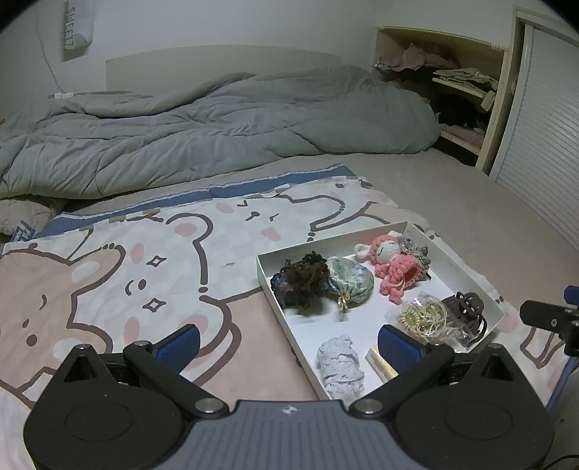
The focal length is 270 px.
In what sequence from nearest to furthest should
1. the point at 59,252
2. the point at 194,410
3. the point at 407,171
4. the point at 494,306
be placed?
the point at 194,410 < the point at 494,306 < the point at 59,252 < the point at 407,171

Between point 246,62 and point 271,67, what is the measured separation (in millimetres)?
126

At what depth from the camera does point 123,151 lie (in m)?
0.603

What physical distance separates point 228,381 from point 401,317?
243 mm

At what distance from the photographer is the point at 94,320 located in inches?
13.13

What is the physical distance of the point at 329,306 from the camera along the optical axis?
0.392 metres

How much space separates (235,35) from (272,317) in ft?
4.044

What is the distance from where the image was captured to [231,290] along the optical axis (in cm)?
40.8

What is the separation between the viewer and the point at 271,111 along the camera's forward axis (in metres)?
0.798

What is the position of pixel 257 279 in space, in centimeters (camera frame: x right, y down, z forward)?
(-5.0, 2.4, 42.9)

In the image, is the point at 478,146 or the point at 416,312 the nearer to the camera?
the point at 416,312

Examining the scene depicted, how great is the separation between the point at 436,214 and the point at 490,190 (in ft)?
1.432

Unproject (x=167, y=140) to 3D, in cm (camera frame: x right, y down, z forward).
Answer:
(-35.1, -36.0, 66.7)

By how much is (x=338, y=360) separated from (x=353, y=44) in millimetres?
1587

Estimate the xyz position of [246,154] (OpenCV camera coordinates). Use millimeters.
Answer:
(-125, -326, 751)

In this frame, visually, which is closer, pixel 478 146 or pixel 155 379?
pixel 155 379

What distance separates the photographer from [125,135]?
64.5cm

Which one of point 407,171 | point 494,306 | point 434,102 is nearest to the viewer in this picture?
point 494,306

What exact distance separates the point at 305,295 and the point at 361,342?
0.332 ft

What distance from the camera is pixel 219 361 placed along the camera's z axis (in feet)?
1.028

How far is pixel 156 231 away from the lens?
48.6 centimetres

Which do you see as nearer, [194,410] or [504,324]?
[194,410]

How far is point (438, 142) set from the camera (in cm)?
108.1
